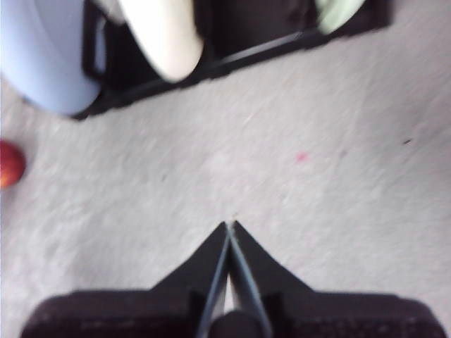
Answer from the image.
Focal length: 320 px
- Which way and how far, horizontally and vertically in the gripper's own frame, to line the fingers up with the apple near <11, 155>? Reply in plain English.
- To center the apple near <11, 155> on the tool axis, the gripper moves 31.0 cm left and 7.4 cm down.
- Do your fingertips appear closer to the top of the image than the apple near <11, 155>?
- No.
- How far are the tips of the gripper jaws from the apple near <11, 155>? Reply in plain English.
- From the fingertips, the distance to the apple near <11, 155> comes to 44.7 cm.
